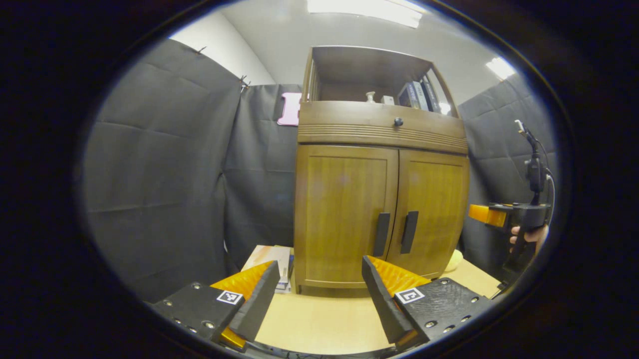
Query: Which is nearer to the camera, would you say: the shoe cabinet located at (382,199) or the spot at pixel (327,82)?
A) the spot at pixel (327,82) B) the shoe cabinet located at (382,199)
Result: B) the shoe cabinet located at (382,199)
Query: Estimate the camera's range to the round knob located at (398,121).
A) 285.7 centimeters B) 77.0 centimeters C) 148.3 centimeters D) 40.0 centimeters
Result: D) 40.0 centimeters
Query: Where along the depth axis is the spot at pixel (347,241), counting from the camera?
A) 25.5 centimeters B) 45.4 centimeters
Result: B) 45.4 centimeters
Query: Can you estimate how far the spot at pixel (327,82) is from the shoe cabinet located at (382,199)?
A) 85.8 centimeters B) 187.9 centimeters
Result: A) 85.8 centimeters
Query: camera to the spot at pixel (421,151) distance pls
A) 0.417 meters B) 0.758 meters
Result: A) 0.417 meters
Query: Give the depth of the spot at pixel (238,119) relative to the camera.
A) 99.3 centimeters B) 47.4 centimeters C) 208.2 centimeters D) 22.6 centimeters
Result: A) 99.3 centimeters
